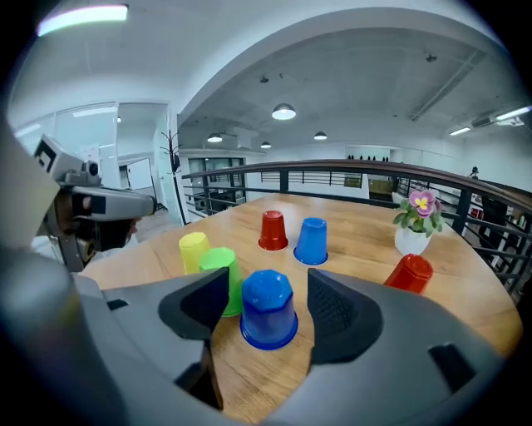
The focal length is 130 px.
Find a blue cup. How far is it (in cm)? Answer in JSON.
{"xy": [311, 249], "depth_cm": 22.4}
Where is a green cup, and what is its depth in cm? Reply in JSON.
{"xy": [222, 256], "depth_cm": 15.0}
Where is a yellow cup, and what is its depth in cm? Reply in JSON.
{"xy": [194, 243], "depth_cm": 18.1}
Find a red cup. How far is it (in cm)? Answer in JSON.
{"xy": [272, 234], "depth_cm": 27.2}
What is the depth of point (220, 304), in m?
0.07
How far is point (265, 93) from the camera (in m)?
3.03
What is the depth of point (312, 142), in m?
5.37
